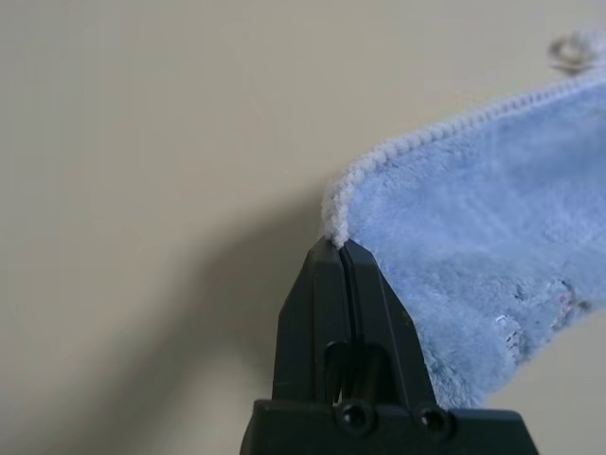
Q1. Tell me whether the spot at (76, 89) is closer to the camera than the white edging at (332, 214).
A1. no

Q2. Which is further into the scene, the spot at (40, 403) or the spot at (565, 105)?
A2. the spot at (565, 105)

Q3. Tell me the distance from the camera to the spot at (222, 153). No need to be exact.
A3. 177 millimeters

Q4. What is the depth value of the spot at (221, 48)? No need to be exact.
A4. 188 millimeters

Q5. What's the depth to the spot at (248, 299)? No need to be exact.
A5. 171 millimeters

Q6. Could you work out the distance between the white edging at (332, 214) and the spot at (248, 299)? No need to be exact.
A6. 69 millimeters

